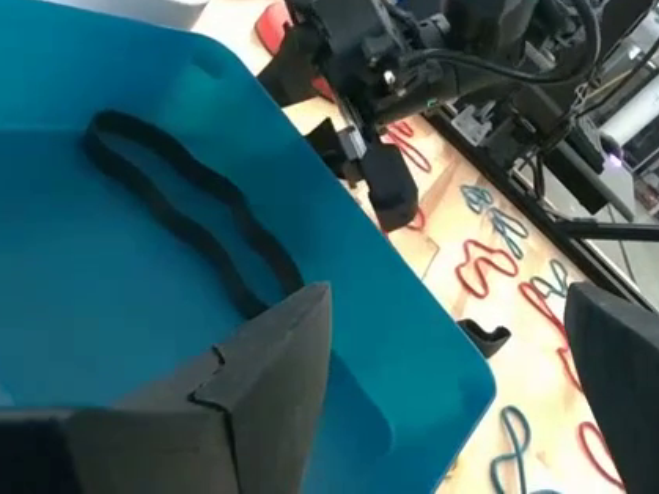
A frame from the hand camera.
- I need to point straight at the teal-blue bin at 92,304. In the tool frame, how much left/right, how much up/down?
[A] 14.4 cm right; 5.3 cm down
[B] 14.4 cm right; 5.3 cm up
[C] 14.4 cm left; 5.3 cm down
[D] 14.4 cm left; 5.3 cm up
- C
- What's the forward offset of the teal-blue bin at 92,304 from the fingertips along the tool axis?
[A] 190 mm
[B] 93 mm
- B
